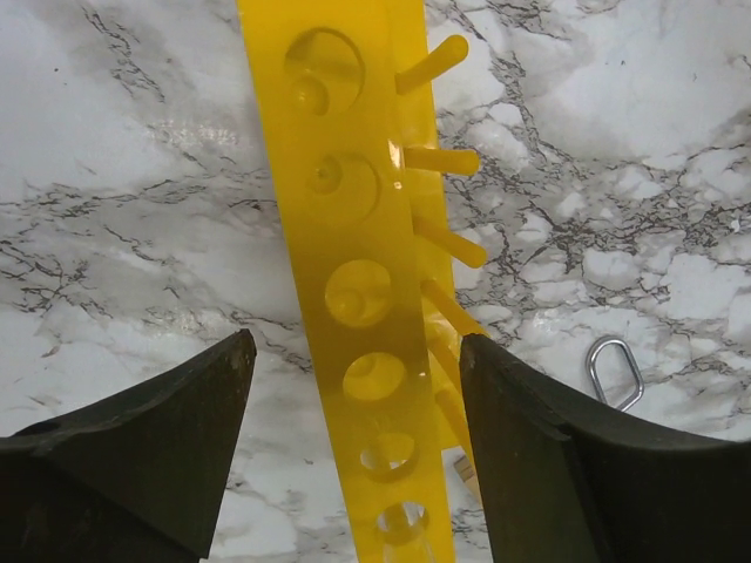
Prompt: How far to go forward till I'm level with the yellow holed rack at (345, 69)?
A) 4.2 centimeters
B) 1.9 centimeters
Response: A

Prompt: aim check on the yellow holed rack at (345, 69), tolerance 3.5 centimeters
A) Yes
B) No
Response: B

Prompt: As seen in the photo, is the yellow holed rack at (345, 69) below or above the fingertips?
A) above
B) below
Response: A

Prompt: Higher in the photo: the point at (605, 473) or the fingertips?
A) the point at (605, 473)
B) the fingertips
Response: B

